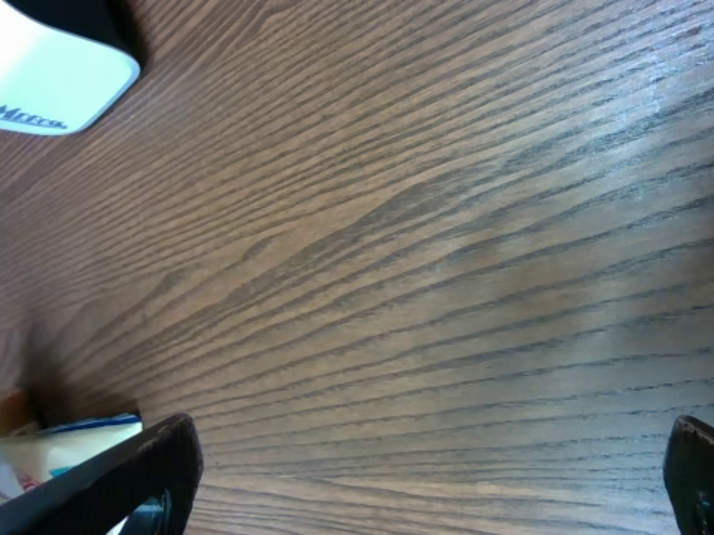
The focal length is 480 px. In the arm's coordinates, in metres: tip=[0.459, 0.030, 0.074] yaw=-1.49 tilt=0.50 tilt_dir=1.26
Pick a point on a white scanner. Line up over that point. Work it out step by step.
White scanner: at (49, 67)
Where the gripper would land: (537, 317)
Offset right in the image ~ -0.210 m
Offset up in the image ~ 0.089 m
Image right, in the arm's axes = (cos(yaw), sin(yaw)) = (cos(-1.49), sin(-1.49)) = (0.081, -0.997)
Image up, in the arm's axes = (-sin(yaw), cos(yaw)) = (0.997, 0.081)
Move = offset right * image right + offset up * image up = -0.210 * (0.081, -0.997) + 0.089 * (0.997, 0.081) = (0.072, 0.217) m
New position = tip + move = (0.459, 0.030) + (0.072, 0.217) = (0.531, 0.247) m
Distance to move = sqrt(0.072**2 + 0.217**2) = 0.229 m
Lined up already (within 0.02 m)? 0.229 >= 0.02, so no
